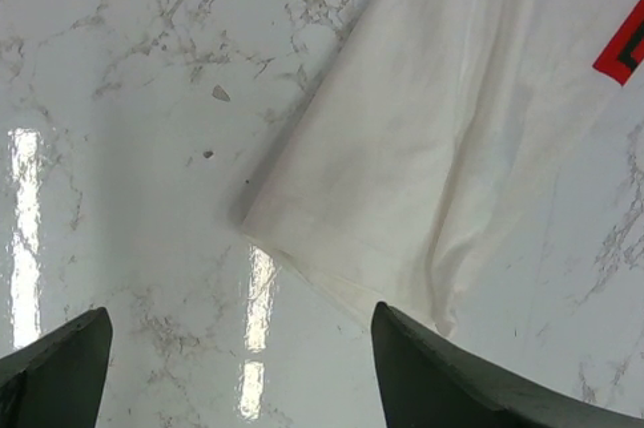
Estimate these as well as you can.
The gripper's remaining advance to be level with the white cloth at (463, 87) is 206 mm.
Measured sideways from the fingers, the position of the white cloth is 139 mm right.
